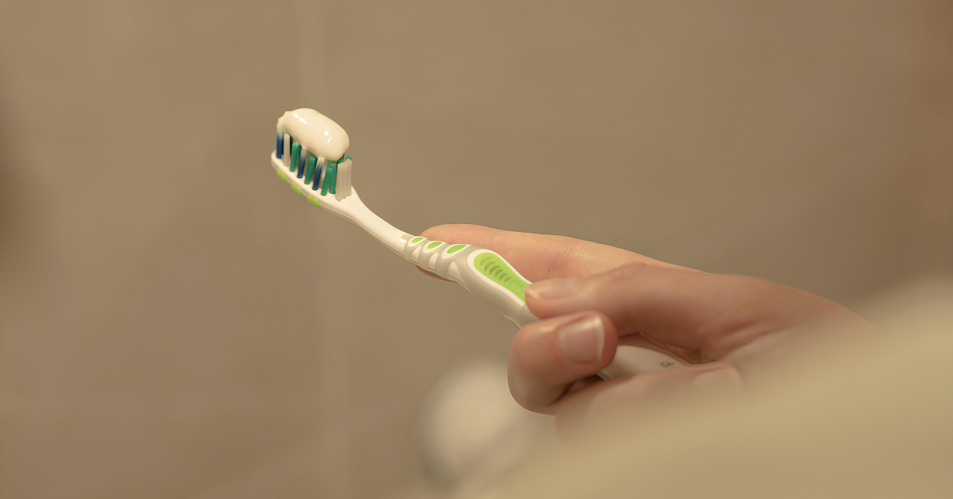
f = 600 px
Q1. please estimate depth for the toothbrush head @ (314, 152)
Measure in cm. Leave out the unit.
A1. 21.5

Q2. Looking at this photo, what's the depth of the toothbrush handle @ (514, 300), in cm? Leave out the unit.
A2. 16.2

